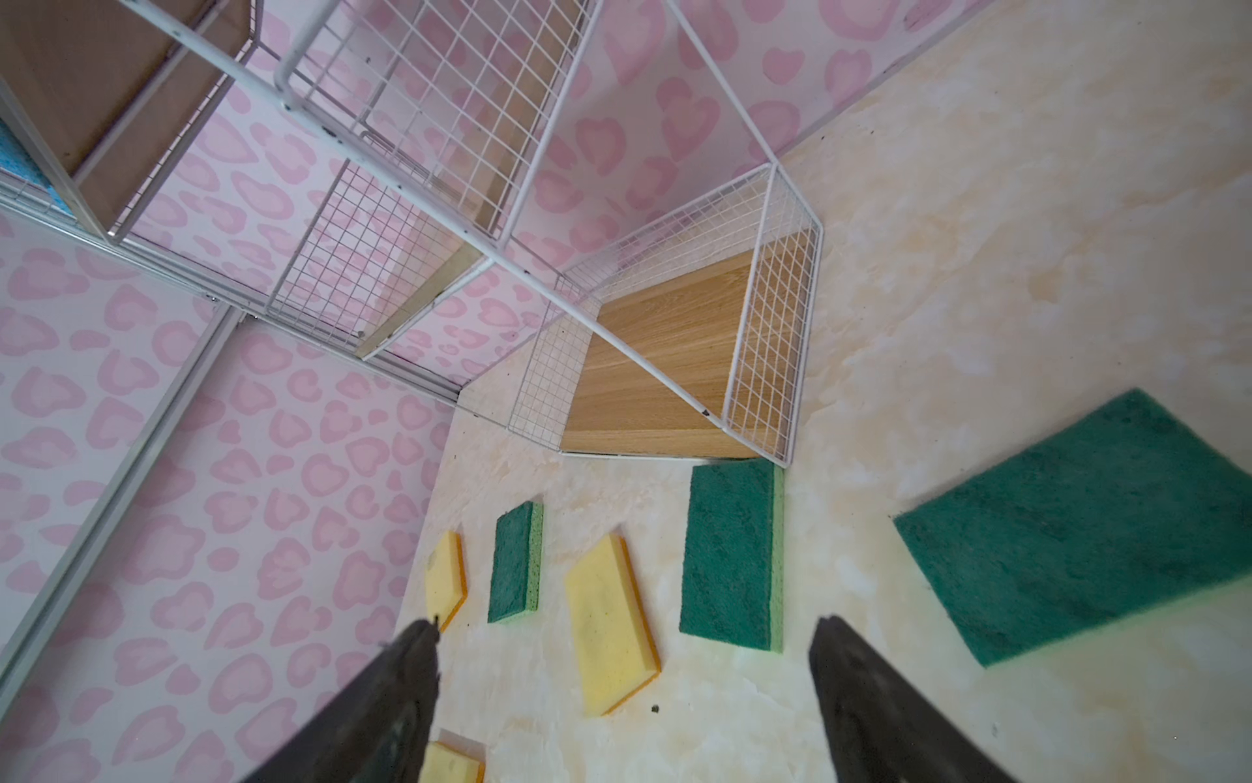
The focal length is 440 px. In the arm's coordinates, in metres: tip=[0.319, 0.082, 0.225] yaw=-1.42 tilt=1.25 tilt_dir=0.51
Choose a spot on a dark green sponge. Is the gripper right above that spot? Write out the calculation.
Dark green sponge: at (1106, 523)
Spot straight below the gripper: (939, 689)
Error right in the image ≈ 0.087 m
Error up in the image ≈ 0.048 m
Image right, in the arm's axes = (cos(yaw), sin(yaw)) = (cos(-1.42), sin(-1.42)) = (0.150, -0.989)
Image up, in the arm's axes = (-sin(yaw), cos(yaw)) = (0.989, 0.150)
Move = error right · image right + error up · image up = 0.087 · (0.150, -0.989) + 0.048 · (0.989, 0.150) = (0.061, -0.079) m
Goal = tip + move = (0.319, 0.082) + (0.061, -0.079) = (0.380, 0.003) m
Length of the move = √(0.061² + (-0.079)²) = 0.100 m
Lined up (within 0.02 m)? 0.100 ≥ 0.02, so no
